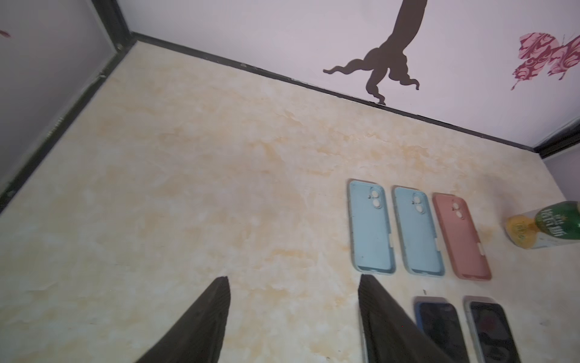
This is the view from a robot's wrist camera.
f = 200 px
How much do the fingers need to go left or right to get in line with the phone near <468, 259>?
A: 32.6 cm to the left
B: 32.6 cm to the right
=> B
How far are the pincers' tips from the light blue case near <373, 257>?
A: 28.8 cm
B: 18.9 cm
=> A
Looking down the gripper's axis, how far ahead of the tips is the phone near <468, 259>?
A: 4.5 cm
B: 20.5 cm
C: 9.6 cm
D: 2.1 cm
=> B
